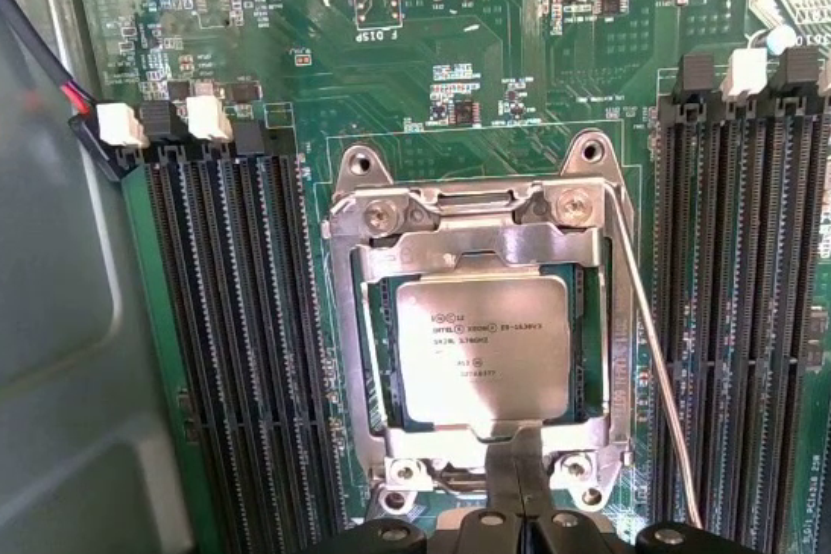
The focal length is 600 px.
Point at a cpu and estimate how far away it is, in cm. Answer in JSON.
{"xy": [482, 342], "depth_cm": 15.2}
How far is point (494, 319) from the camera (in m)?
0.151
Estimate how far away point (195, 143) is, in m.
0.135
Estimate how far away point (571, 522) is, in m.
0.112
